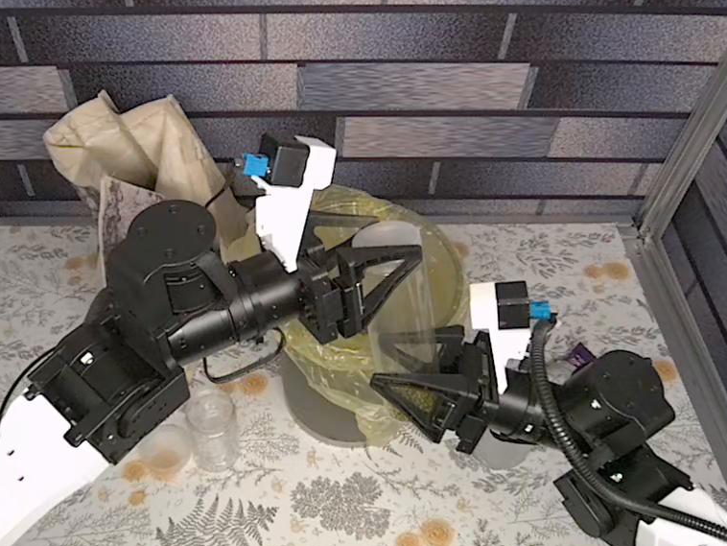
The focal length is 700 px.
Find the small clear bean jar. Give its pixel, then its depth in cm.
(217, 443), 93.9 cm
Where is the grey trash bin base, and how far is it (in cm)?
(340, 419), 72.5 cm
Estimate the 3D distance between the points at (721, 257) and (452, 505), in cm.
59.0
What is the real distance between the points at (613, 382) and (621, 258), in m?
0.732
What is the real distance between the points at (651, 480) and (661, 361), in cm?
55.0
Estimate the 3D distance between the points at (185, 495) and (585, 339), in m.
0.647
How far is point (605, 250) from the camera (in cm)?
119.8
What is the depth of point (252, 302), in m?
0.500
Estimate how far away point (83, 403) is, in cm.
44.6
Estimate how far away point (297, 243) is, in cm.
49.4
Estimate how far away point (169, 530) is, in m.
0.888
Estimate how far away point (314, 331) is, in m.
0.523
